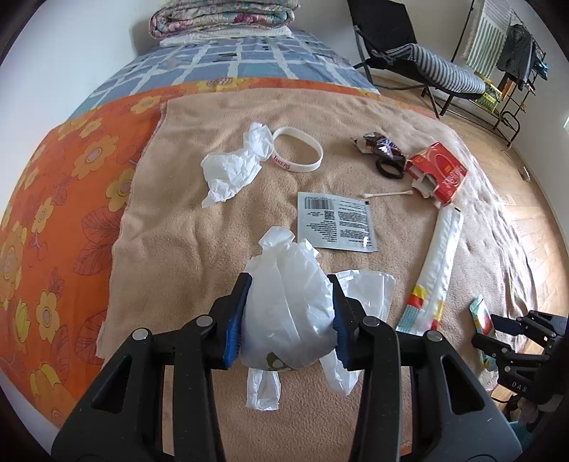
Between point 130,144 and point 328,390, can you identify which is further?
point 130,144

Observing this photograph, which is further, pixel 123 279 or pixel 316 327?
pixel 123 279

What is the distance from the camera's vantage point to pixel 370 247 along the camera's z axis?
195 mm

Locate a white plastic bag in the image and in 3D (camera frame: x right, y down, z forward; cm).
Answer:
(288, 320), at (0.1, 3.7, 7.9)

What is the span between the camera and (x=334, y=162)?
24.7 cm

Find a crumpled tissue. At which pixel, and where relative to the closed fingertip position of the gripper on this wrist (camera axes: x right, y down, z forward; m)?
[235, 167], offset (-0.045, -0.086, 0.056)

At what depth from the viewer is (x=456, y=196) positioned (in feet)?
0.852

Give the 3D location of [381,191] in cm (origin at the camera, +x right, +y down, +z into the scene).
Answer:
(11.0, -3.8, 23.4)

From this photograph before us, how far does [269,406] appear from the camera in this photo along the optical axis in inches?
4.51

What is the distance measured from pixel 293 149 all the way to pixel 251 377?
235 mm

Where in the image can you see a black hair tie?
(389, 168)

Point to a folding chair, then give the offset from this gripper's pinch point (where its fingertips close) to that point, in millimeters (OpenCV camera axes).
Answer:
(419, 60), offset (543, -701, 444)

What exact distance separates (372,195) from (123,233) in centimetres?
26.4

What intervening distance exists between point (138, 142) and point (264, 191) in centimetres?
22.6

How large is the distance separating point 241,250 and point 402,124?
0.363 m

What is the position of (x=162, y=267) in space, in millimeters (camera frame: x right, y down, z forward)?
(-106, 36, 164)

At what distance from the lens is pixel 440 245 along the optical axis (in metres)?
0.196

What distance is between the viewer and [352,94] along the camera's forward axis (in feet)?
1.336

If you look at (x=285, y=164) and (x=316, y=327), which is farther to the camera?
(x=285, y=164)

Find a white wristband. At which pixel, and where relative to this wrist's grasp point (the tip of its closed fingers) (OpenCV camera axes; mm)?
(298,154), offset (15, -117, 115)

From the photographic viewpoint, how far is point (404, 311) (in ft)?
0.540

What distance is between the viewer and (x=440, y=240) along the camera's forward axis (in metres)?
0.199

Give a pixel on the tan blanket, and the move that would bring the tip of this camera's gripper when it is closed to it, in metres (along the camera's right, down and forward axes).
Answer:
[184, 227], offset (-0.091, -0.032, 0.052)
